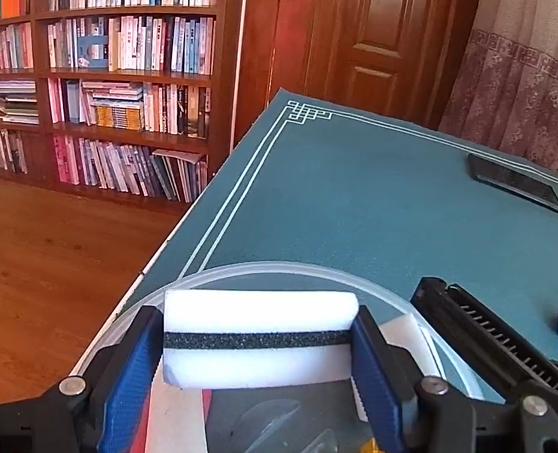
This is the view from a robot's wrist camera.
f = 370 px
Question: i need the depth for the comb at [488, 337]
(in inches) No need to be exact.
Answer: 5

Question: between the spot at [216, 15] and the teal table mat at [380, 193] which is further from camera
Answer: spot at [216, 15]

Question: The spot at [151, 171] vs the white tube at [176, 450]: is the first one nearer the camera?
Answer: Nope

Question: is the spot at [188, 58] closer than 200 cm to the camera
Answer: Yep

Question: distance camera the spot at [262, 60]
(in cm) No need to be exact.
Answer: 128

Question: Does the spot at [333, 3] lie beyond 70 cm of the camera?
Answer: Yep

